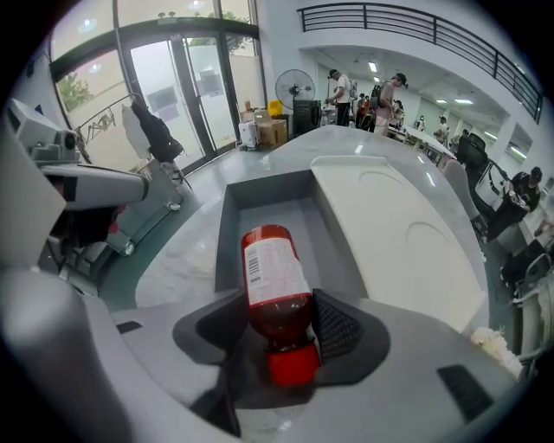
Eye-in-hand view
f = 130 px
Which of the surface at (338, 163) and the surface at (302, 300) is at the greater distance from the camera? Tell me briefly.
The surface at (338, 163) is deeper.
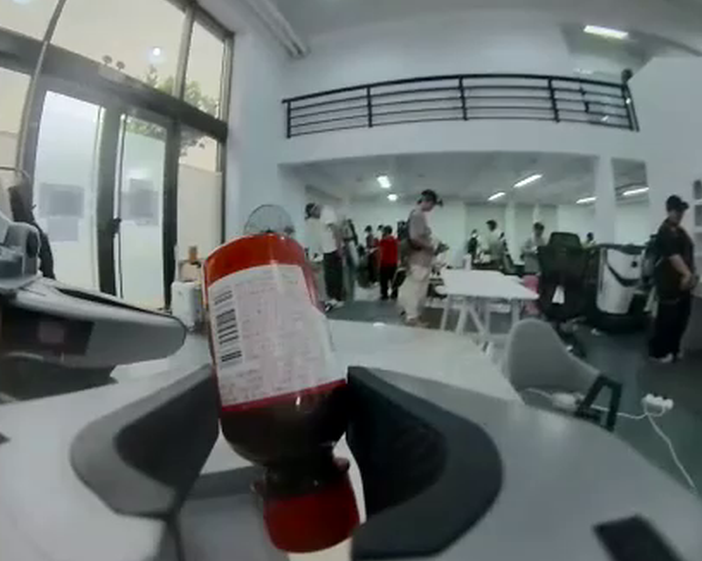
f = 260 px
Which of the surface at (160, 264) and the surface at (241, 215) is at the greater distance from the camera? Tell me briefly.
The surface at (241, 215) is deeper.
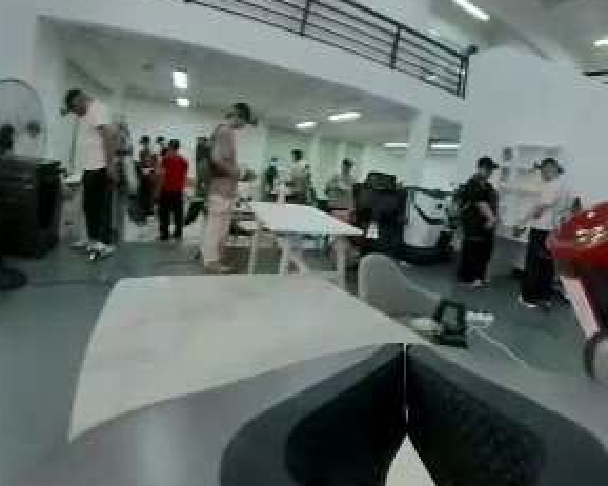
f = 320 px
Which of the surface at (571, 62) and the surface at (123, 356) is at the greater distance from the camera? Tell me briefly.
The surface at (571, 62) is deeper.
